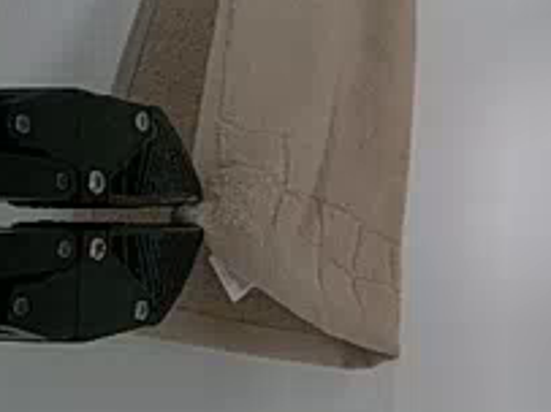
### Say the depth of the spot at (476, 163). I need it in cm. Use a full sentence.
The spot at (476, 163) sits 39.0 cm from the camera.

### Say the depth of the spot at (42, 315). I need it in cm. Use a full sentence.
The spot at (42, 315) sits 14.9 cm from the camera.

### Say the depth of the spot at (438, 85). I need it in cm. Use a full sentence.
The spot at (438, 85) sits 40.8 cm from the camera.

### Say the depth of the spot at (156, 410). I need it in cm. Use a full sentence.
The spot at (156, 410) sits 27.5 cm from the camera.

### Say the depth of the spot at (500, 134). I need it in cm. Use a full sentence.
The spot at (500, 134) sits 41.0 cm from the camera.

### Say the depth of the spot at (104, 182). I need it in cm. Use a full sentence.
The spot at (104, 182) sits 17.0 cm from the camera.

